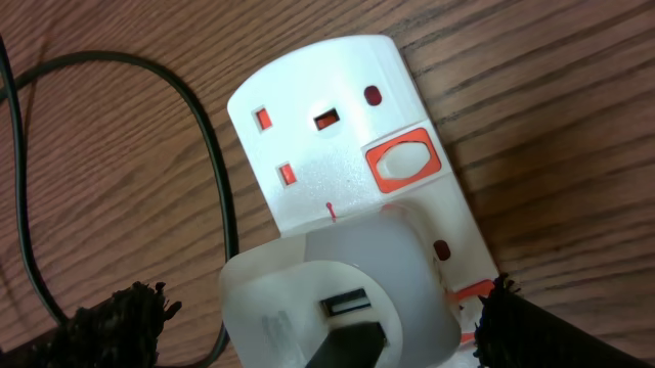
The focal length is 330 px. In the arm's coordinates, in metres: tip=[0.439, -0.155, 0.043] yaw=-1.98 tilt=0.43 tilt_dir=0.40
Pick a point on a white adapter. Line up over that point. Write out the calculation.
White adapter: pixel (338, 133)
Spot straight below the gripper: (323, 304)
Error right in the picture: about -0.003 m
Error up in the picture: about 0.049 m
Picture right, in the arm's axes = (cos(yaw), sin(yaw)) = (cos(-1.98), sin(-1.98)) = (-0.398, -0.917)
Picture up, in the arm's axes = (-sin(yaw), cos(yaw)) = (0.917, -0.398)
Move = error right * picture right + error up * picture up = -0.003 * (-0.398, -0.917) + 0.049 * (0.917, -0.398) = (0.046, -0.017) m
Target = tip + move = (0.439, -0.155) + (0.046, -0.017) = (0.485, -0.172) m
Distance to move = sqrt(0.046^2 + (-0.017)^2) = 0.049 m
Lined up before moving (within 0.02 m)? 0.049 >= 0.02, so no
